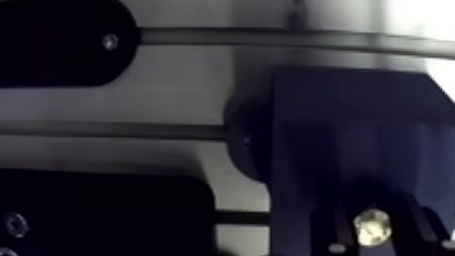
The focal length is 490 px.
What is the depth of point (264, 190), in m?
0.262
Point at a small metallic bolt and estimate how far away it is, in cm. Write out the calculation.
Pixel: (373, 220)
Opposite edges: (369, 209), (377, 244)
Span in pixels = sqrt((377 - 369)^2 + (244 - 209)^2) = 36 px
True span ≈ 1.3 cm
Depth = focal length * true span / span in pixels = 490 * 1.3 / 36 = 17.7 cm
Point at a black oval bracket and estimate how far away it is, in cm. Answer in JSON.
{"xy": [59, 40], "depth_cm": 21.2}
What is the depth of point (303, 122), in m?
0.168
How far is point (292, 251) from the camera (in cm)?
19.0
